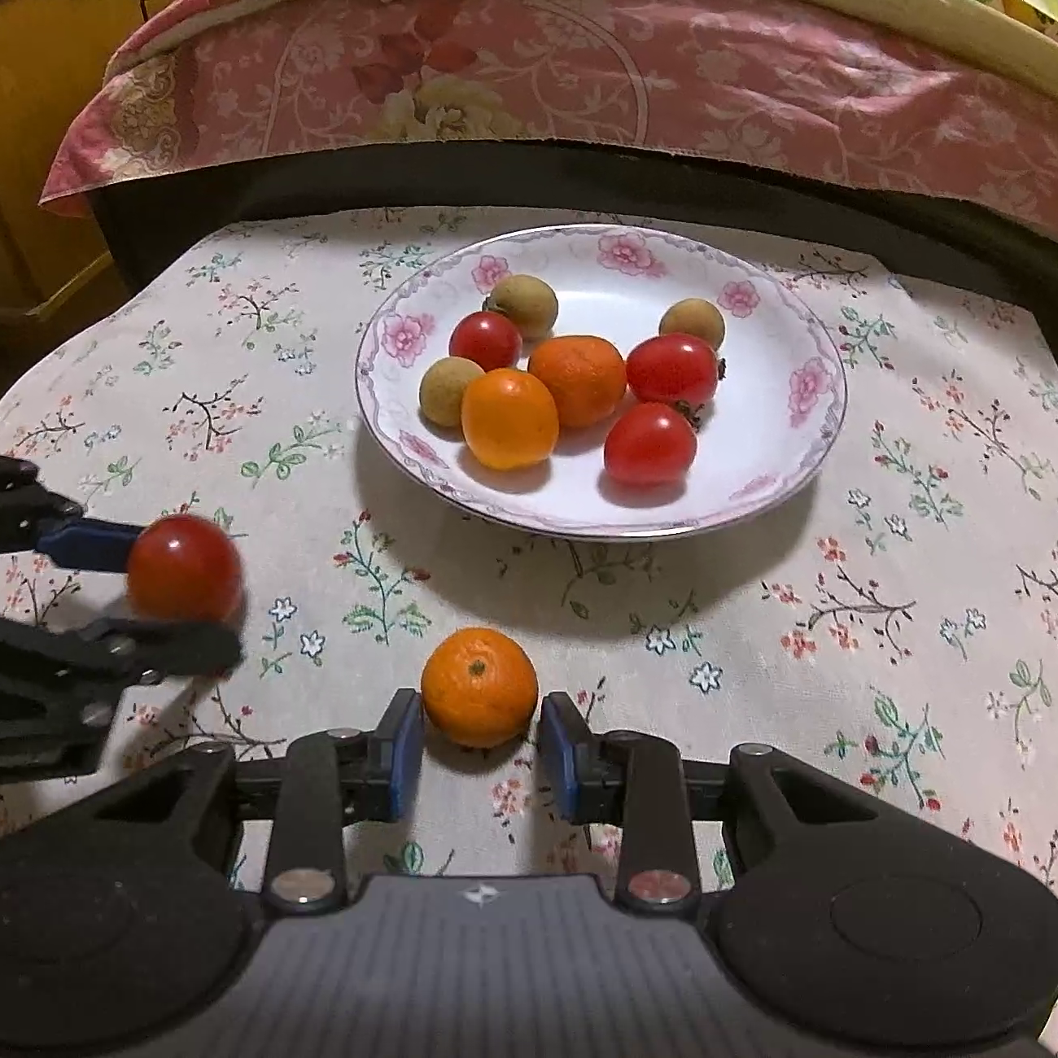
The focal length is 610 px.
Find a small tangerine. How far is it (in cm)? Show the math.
Position in the image: (479, 686)
Endpoints: (452, 634), (507, 743)
Size in pixels = √((507 - 452)² + (743 - 634)²) = 122 px
Real size ≈ 3.1 cm
Distance from the camera = focal length · real size / size in pixels = 610 · 3.1 / 122 = 15.5 cm
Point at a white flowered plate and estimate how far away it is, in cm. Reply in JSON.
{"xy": [760, 424], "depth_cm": 19.9}
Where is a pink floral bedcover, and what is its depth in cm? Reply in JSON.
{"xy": [557, 90], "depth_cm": 24.5}
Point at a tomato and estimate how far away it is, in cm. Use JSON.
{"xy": [184, 568], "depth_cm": 16.9}
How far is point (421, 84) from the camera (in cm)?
26.2
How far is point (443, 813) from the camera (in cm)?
15.6
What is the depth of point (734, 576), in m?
0.18
